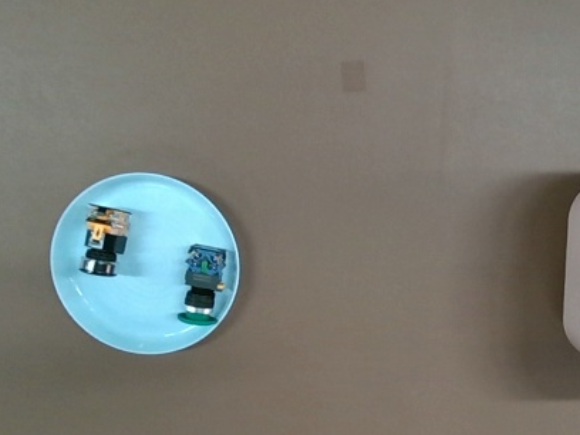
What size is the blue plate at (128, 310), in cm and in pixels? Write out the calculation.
True size ≈ 18.5 cm
Opposite edges: (50, 263), (238, 263)
Size in the image = 238 - 50 = 188 px
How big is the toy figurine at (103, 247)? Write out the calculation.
True size ≈ 6.6 cm
Opposite edges: (99, 275), (110, 208)
Size in the image = sqrt((110 - 99)^2 + (275 - 208)^2) = 68 px
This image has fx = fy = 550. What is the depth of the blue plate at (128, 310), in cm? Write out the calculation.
Distance = focal length * true size / size in the image = 550 * 18.5 / 188 = 54.1 cm
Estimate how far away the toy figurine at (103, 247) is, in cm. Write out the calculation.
Distance = focal length * true size / size in the image = 550 * 6.6 / 68 = 53.4 cm
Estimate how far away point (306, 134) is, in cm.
55.7
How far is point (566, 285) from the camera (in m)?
0.585
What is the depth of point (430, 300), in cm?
59.8
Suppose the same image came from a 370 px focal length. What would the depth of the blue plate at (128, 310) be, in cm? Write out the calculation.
Distance = focal length * true size / size in the image = 370 * 18.5 / 188 = 36.4 cm
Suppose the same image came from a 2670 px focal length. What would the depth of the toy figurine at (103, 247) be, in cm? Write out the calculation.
Distance = focal length * true size / size in the image = 2670 * 6.6 / 68 = 259.1 cm
